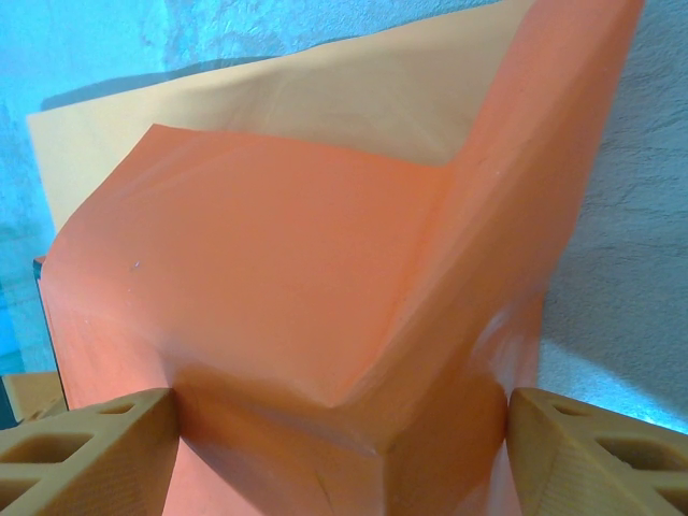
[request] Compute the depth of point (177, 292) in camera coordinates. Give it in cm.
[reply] about 9.6 cm
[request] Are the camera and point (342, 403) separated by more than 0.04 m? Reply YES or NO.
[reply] YES
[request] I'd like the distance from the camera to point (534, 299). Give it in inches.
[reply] about 3.9 in
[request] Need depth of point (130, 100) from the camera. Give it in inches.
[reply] about 8.4 in
